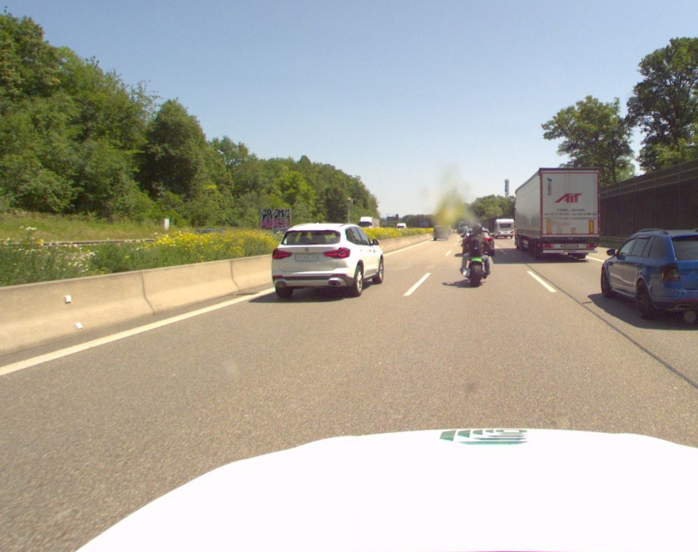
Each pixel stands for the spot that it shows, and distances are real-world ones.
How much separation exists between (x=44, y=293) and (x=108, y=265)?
3.25 meters

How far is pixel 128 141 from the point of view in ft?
232

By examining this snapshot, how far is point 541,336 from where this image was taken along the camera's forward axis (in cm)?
712

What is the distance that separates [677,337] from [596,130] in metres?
68.2

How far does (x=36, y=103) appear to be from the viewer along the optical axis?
171 feet

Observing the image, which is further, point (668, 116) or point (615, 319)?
point (668, 116)

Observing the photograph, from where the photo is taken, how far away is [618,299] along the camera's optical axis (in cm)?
1014

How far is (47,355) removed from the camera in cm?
794

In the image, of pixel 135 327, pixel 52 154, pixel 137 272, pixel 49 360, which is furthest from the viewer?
pixel 52 154

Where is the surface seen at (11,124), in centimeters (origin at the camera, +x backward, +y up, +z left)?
(-4466, 1101, 2317)

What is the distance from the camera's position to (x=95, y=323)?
9.55 m

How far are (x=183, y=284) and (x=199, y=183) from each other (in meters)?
60.4

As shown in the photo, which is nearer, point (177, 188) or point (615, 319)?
point (615, 319)

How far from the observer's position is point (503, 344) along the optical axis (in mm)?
6764

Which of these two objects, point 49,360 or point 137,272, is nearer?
point 49,360

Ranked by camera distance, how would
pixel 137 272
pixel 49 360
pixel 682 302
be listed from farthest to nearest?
pixel 137 272, pixel 49 360, pixel 682 302

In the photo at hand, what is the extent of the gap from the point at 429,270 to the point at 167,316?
1067 centimetres

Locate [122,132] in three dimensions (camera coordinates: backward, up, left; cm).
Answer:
(-6367, 1535, 2295)

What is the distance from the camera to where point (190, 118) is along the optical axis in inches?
2686

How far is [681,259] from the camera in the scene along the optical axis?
6.89 m

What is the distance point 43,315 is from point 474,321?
6131 mm

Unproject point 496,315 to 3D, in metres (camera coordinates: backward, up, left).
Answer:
(-9.18, -0.70, -2.63)

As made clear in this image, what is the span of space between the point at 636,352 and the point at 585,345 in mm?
623
